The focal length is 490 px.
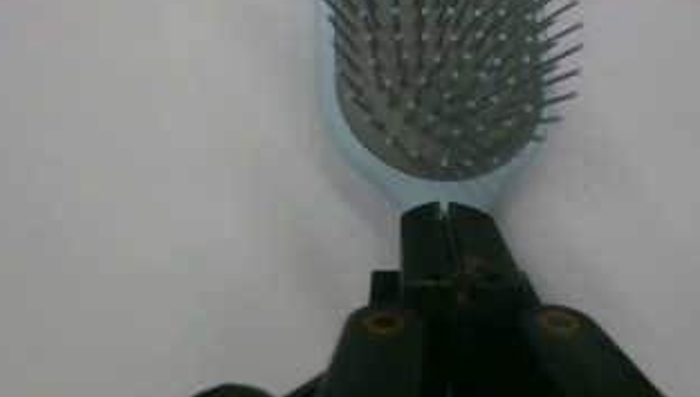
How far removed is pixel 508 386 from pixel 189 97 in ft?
0.426

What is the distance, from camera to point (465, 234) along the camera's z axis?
0.090 meters

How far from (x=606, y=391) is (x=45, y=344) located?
15.0 cm

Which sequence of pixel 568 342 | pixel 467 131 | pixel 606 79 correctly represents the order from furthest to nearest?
pixel 606 79, pixel 467 131, pixel 568 342

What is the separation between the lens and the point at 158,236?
152mm

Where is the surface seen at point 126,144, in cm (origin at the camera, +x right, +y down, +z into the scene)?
(-6.8, -1.6, 15.7)

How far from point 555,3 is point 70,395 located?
20.0cm

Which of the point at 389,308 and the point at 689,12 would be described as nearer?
the point at 389,308

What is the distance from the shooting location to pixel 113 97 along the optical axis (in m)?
0.159

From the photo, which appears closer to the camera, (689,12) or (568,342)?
(568,342)

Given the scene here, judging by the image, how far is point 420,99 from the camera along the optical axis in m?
0.122

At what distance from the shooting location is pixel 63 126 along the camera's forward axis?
15.7cm

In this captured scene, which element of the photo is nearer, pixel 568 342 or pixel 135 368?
pixel 568 342

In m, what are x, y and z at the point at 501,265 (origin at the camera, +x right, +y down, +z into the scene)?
(0.025, 0.011, 0.079)

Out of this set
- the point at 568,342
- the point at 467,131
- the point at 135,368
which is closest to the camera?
the point at 568,342

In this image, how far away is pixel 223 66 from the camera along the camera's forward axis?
16.2cm

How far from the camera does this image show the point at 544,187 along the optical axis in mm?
158

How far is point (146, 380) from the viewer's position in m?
0.145

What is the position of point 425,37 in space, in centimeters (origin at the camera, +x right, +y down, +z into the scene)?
(1.9, -4.1, 12.4)

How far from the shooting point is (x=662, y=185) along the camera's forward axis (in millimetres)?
160

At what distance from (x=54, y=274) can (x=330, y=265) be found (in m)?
0.080

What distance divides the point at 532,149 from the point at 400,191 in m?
0.041

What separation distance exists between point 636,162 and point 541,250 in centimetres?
4.7
